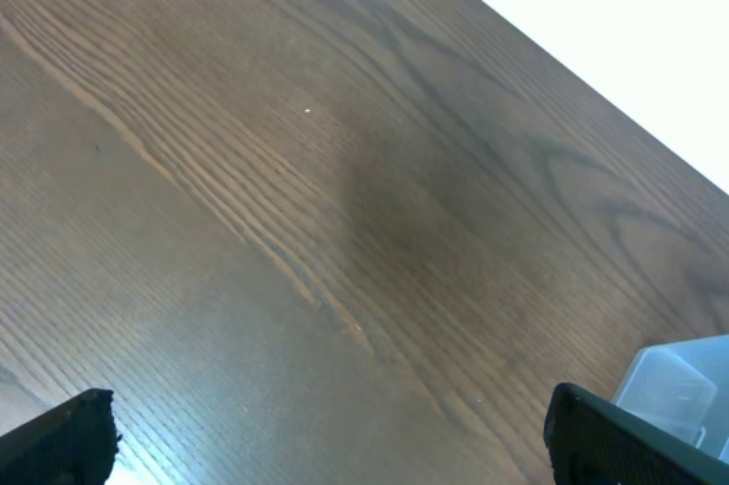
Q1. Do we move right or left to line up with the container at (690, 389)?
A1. right

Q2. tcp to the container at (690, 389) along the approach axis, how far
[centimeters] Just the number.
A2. 22.9

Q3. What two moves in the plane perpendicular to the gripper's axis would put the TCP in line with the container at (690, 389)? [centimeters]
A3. right by 32.5, down by 21.0

